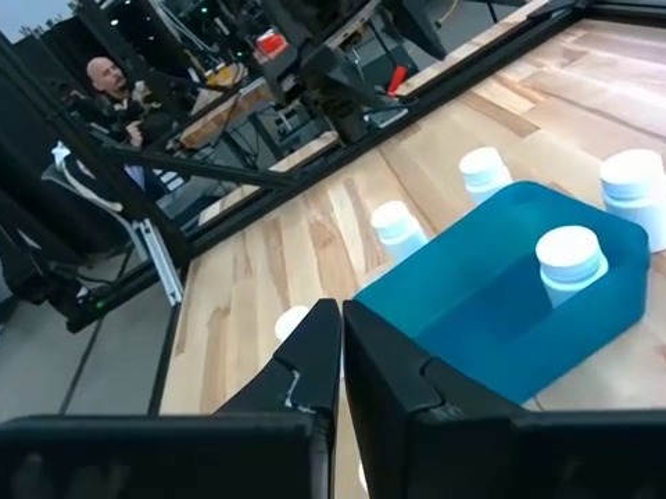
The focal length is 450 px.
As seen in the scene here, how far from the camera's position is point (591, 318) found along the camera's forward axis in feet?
0.965

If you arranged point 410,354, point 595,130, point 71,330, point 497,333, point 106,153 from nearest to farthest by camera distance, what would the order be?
point 410,354 → point 497,333 → point 595,130 → point 106,153 → point 71,330

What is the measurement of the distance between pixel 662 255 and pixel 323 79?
0.300m

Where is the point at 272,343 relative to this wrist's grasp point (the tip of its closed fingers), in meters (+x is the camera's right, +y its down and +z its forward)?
(-0.072, 0.086, 0.393)

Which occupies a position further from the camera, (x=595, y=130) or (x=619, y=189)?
(x=595, y=130)

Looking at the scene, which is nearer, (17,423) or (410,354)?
(17,423)

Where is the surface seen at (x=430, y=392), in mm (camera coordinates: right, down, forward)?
(14, 20, 65)

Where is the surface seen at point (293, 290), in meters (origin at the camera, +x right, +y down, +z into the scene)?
(-0.050, 0.050, 0.558)

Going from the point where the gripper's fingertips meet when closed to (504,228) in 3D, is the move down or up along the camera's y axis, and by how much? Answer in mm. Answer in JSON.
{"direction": "up", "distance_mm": 36}

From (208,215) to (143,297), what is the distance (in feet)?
0.657

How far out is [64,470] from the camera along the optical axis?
33 millimetres

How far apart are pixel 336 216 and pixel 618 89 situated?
1.178 ft

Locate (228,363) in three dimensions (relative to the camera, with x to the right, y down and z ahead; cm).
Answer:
(-12.1, 13.2, 51.5)

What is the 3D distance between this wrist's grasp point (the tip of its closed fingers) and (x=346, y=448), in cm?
28.5

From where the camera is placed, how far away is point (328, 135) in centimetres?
83.8

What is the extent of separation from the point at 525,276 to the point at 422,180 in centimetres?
23.0

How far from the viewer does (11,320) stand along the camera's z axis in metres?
4.075

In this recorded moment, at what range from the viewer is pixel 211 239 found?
2.546ft

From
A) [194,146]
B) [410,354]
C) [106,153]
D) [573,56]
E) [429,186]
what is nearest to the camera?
[410,354]

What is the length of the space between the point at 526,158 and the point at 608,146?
78 mm

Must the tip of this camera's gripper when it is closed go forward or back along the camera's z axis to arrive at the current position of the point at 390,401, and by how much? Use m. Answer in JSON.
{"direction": "back", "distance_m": 0.041}

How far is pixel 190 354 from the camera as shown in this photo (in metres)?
0.571

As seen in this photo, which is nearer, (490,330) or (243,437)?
(243,437)

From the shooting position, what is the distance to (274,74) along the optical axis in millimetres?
388

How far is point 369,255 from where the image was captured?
0.527m

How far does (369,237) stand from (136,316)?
8.341 ft

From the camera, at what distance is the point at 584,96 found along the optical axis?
21.24 inches
